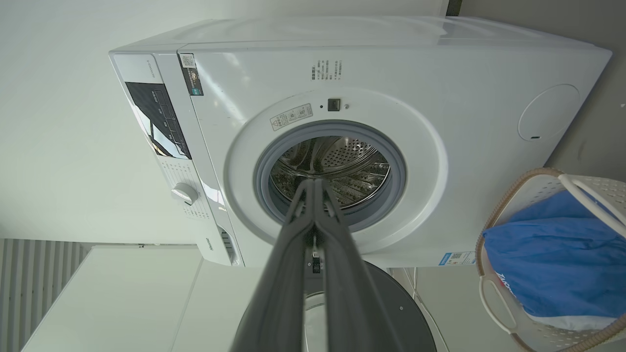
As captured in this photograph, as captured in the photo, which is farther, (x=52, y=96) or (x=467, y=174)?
(x=52, y=96)

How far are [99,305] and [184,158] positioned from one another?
134.4 cm

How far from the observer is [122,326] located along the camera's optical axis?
44.69 inches

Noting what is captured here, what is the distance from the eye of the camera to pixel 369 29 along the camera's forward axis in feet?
1.664

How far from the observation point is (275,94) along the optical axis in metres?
0.397

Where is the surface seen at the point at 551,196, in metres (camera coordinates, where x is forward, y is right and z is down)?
(0.431, 0.446, 0.044)

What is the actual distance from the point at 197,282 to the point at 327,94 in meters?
1.335

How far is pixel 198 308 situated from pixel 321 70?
4.311 ft

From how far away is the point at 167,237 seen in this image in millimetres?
1523

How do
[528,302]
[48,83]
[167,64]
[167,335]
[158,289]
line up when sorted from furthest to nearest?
[158,289] > [167,335] > [48,83] > [528,302] > [167,64]

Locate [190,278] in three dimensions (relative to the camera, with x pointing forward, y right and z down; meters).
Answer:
(1.343, -0.672, 0.594)

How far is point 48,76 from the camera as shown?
913 millimetres

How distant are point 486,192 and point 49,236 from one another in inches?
93.15

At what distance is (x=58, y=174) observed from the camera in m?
1.213

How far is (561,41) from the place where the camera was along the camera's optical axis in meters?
0.400

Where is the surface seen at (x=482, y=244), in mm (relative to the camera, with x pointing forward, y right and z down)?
(533, 385, 160)

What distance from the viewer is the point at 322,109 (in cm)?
43.5

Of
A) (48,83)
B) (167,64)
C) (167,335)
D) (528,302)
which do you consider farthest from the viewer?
(167,335)

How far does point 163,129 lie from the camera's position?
0.450 m

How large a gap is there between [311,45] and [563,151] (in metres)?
0.551

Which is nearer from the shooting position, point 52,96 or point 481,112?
point 481,112

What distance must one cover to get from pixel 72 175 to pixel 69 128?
1.019ft
